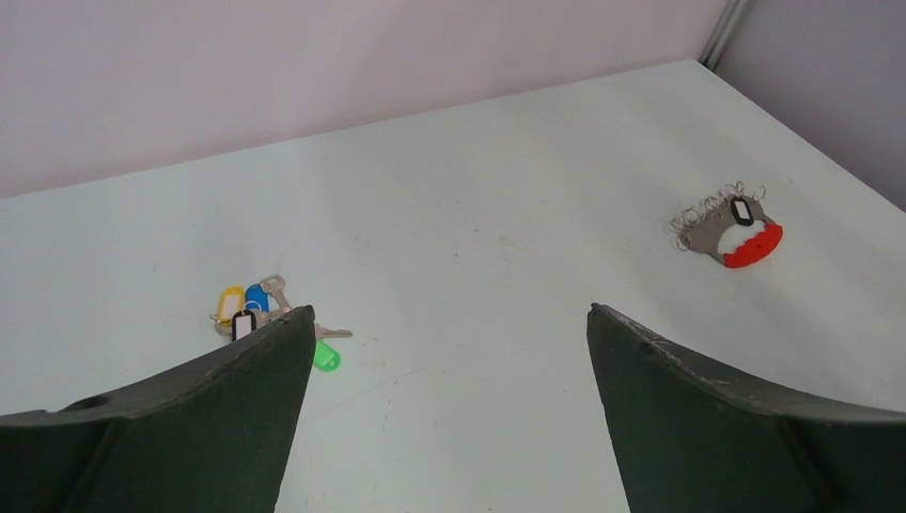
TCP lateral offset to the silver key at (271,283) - 0.196 metres to the left
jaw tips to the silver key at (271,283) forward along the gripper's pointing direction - 0.215 metres
